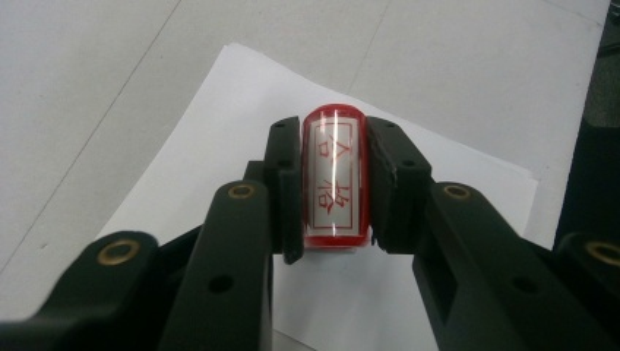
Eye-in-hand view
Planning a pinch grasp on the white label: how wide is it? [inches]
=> 0.6 in
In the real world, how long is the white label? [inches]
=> Around 1.5 in long.
